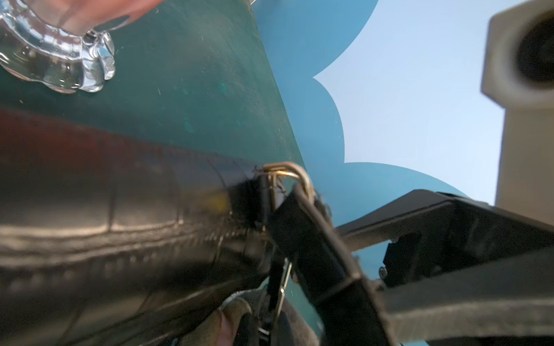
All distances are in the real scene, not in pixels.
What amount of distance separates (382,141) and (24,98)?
488mm

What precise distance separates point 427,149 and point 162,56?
0.453 m

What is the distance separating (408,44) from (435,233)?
17.10 inches

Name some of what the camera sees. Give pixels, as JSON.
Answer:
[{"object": "tan ornament", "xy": [205, 337]}]

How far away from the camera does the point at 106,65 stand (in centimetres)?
17.8

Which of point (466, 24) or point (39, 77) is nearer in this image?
point (39, 77)

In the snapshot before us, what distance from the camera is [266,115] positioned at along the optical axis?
401 mm

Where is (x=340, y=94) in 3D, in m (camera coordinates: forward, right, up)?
(0.483, 0.129, 0.152)

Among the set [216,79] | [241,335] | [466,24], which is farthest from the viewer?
[466,24]

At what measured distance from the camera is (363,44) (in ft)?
1.514

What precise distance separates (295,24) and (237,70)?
0.822 ft

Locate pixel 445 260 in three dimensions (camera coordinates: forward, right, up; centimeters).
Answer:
(11.1, 7.8, -3.8)

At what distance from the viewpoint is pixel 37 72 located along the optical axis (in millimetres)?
139

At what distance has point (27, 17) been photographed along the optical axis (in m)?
0.125

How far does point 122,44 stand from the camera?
0.657ft

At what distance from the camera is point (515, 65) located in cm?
8.1

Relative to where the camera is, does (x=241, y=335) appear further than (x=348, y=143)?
No

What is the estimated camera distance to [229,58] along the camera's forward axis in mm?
350
